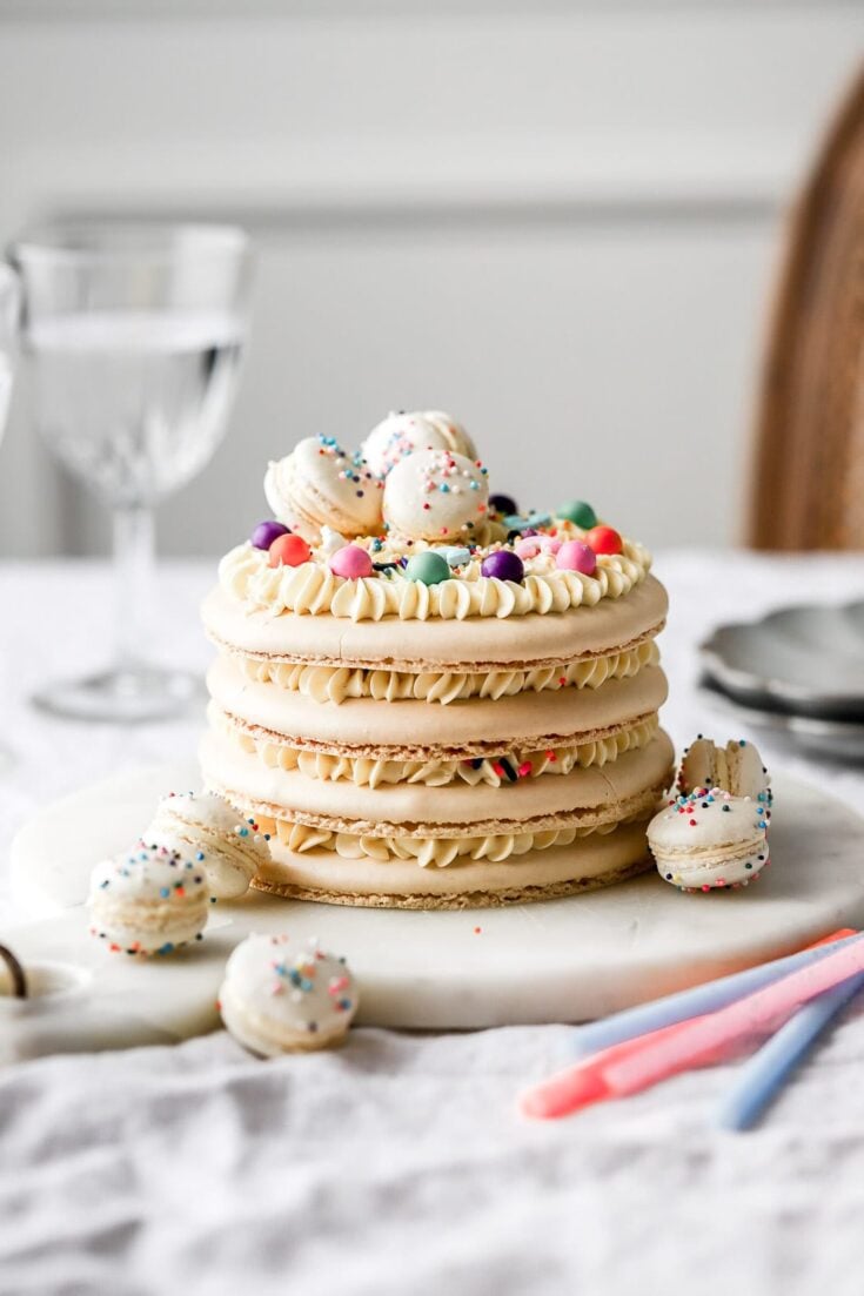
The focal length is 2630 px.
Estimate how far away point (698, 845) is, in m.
0.78
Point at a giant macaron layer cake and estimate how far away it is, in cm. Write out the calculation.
Location: (435, 684)
Endpoints: (267, 475), (598, 882)
Apparent span = sqrt((598 - 267)**2 + (882 - 475)**2) = 525 px
True span ~ 15.7 cm
Distance from the camera = focal length * true span / apparent span = 2630 * 15.7 / 525 = 78.6 cm
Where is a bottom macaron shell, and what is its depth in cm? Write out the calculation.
Location: (460, 879)
Endpoints: (258, 887), (650, 864)
Apparent span = sqrt((650 - 258)**2 + (887 - 864)**2) = 393 px
True span ~ 11.7 cm
Distance from the camera = focal length * true span / apparent span = 2630 * 11.7 / 393 = 78.3 cm
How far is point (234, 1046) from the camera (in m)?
0.71
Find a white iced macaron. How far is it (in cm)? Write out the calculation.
Location: (286, 995)
Endpoints: (222, 985), (355, 1007)
Apparent span = sqrt((355 - 222)**2 + (1007 - 985)**2) = 135 px
True span ~ 3.6 cm
Distance from the camera = focal length * true span / apparent span = 2630 * 3.6 / 135 = 70.1 cm
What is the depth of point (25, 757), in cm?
100.7
